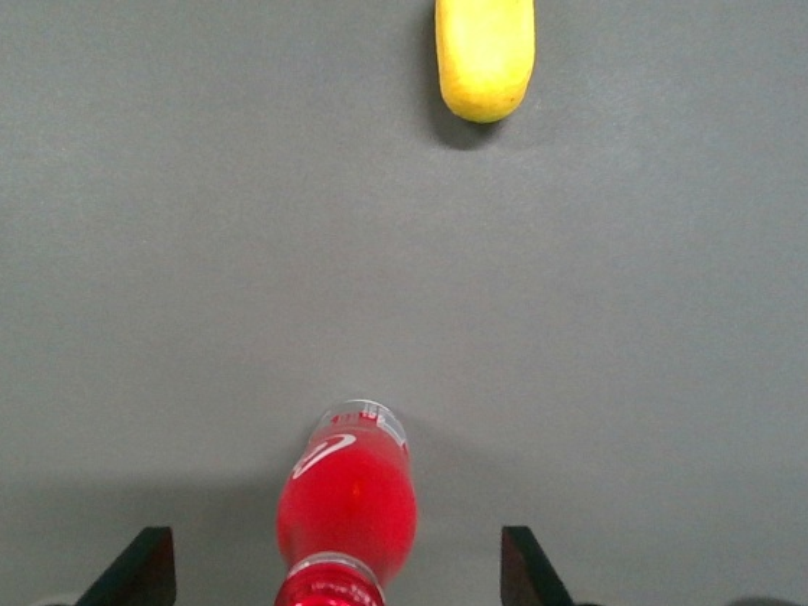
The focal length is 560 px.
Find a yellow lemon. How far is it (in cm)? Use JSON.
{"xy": [485, 36], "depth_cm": 25.3}
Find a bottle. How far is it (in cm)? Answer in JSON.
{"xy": [348, 505], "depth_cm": 17.8}
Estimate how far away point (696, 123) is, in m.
0.30
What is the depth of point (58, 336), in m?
0.31
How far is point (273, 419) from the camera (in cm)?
31.7
